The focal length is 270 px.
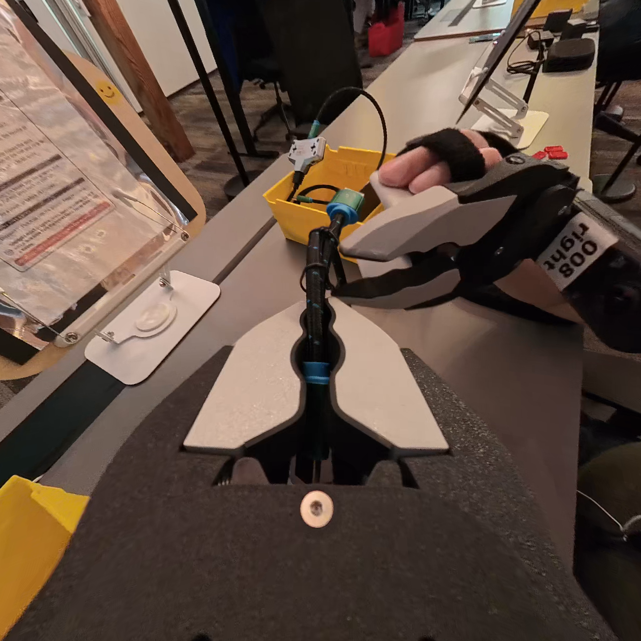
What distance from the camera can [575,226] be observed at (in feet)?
0.538

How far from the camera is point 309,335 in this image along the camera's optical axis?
0.105 metres

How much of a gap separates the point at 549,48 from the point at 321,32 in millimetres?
913

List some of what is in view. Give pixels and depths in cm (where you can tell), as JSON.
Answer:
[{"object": "clear sign stand", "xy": [69, 208]}, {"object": "small silver switch", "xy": [306, 152], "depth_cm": 51.2}, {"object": "black braided hdmi cable", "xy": [315, 284]}, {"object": "blue collar", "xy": [342, 213], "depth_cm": 14.5}, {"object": "yellow bin", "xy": [305, 215], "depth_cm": 47.5}, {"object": "grey bench", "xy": [485, 364], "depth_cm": 36.3}]

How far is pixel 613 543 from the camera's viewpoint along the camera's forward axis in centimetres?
27.4

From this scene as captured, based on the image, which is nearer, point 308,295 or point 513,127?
point 308,295

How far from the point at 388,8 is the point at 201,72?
153.65 inches

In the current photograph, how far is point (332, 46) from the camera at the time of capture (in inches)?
48.13

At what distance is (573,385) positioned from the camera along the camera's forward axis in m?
0.332

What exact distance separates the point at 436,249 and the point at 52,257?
405 millimetres

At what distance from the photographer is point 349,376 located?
8.3 cm

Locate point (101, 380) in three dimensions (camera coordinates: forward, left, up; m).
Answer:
(0.443, 0.361, -0.098)

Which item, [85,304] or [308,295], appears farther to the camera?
[85,304]

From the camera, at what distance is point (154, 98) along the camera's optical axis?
2.306 m

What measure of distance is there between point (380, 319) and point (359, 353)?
0.348 m

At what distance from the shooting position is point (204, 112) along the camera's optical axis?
3.559 meters

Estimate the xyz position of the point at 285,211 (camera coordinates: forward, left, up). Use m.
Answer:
(0.500, 0.065, 0.203)

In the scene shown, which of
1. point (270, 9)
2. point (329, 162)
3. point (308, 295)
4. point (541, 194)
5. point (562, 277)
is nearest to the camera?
point (308, 295)
